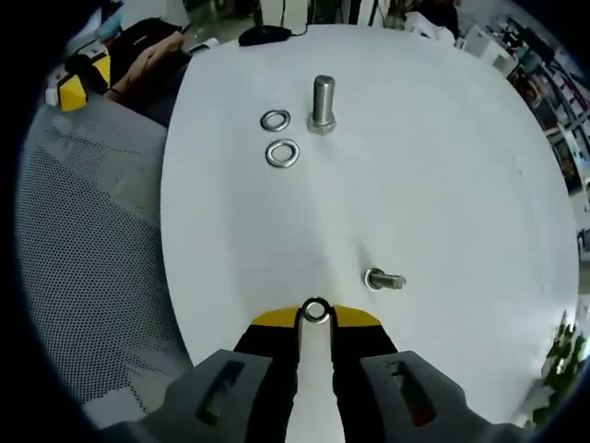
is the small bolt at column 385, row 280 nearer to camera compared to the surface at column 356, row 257 Yes
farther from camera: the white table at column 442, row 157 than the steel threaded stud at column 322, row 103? Yes
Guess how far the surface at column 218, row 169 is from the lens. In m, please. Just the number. 0.198
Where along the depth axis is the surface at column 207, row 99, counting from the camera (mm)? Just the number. 230
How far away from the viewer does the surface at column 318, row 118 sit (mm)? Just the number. 187
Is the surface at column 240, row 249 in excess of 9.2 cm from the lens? Yes
